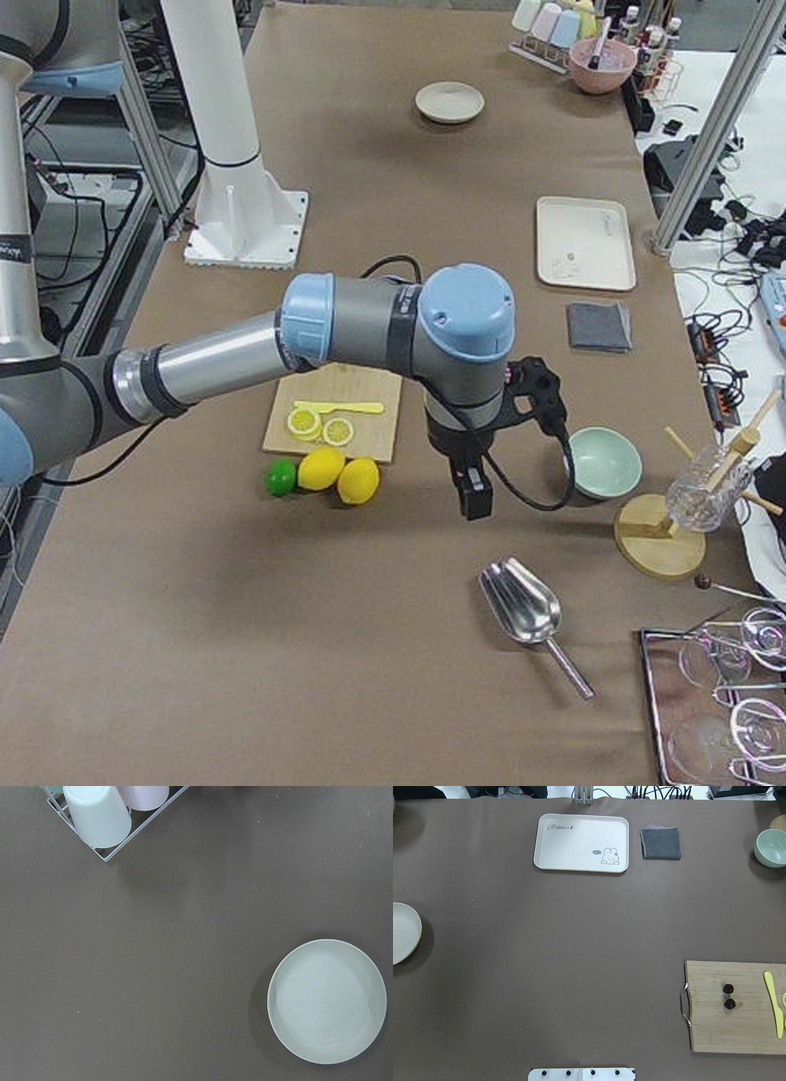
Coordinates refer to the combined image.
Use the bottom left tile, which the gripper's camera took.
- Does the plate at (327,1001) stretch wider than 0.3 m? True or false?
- False
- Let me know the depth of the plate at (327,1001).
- 55.9 cm
